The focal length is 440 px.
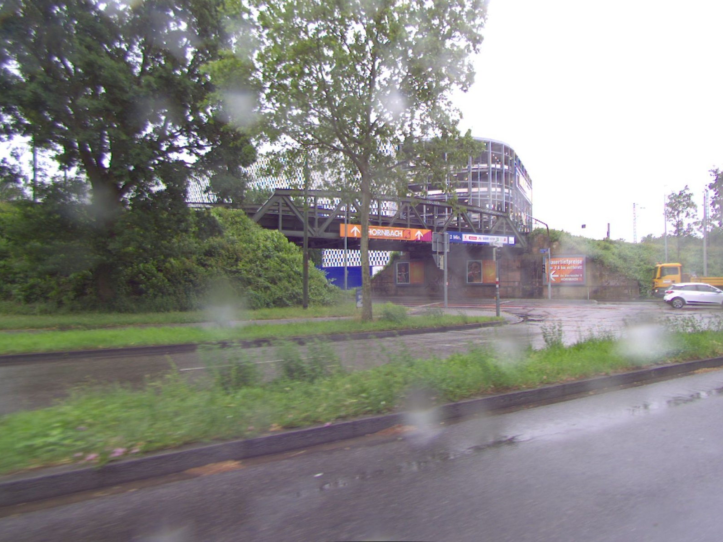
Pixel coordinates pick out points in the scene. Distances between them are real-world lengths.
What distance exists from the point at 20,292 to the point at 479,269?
127ft

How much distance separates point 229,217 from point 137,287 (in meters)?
9.05

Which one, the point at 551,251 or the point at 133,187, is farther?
the point at 551,251

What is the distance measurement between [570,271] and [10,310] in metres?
42.6

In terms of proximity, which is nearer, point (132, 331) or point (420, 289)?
point (132, 331)

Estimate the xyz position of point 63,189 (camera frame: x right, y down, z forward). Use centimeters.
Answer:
(-1375, -363, 2132)

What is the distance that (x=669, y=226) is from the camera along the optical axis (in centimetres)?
5041

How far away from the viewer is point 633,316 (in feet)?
29.0

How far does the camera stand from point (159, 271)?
23.5 meters

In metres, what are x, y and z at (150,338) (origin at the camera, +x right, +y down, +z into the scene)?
(-5.07, 1.56, 11.02)

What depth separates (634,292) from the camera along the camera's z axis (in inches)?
1599

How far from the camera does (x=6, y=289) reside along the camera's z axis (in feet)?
68.0

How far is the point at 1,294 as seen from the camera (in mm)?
20405

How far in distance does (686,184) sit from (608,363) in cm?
5515

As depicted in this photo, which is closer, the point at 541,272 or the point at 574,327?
the point at 574,327

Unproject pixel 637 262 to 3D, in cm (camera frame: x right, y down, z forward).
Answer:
(2851, -87, 4444)

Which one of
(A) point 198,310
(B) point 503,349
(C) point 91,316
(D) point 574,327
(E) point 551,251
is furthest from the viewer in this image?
(E) point 551,251

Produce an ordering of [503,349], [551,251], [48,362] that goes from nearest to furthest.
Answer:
[503,349] → [48,362] → [551,251]

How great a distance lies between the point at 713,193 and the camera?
61.9 m

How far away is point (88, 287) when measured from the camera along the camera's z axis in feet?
72.5

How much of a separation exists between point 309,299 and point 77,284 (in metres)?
11.1

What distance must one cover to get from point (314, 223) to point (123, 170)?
2014cm

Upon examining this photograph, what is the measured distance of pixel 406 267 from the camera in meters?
51.2
